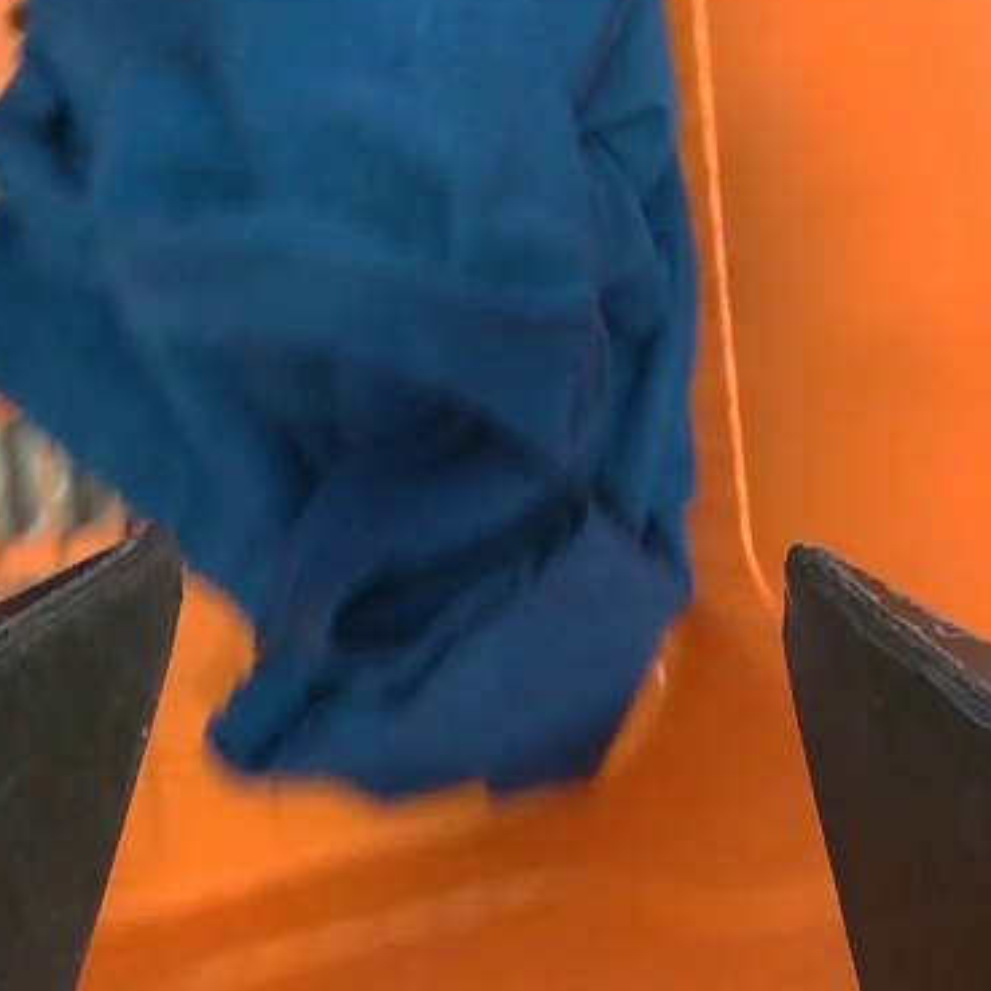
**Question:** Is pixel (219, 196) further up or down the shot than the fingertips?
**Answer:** Up.

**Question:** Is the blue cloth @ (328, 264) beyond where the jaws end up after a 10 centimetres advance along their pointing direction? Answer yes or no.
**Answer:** No.

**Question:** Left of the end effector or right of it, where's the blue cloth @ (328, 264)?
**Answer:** Left.

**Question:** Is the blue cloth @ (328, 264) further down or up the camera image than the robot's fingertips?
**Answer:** Up.

